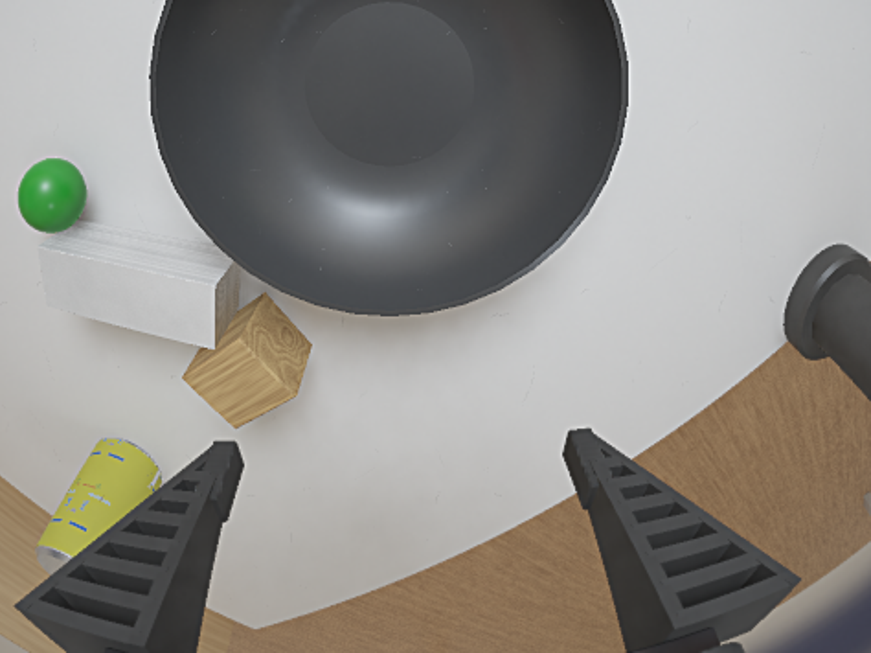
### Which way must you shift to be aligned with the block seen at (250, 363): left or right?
Left.

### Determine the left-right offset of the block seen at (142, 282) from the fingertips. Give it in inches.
5.1in to the left.

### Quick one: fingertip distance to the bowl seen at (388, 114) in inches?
Approximately 6.3in.

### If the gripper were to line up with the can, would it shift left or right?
Left.

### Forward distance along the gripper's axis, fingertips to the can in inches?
Approximately 4.0in.

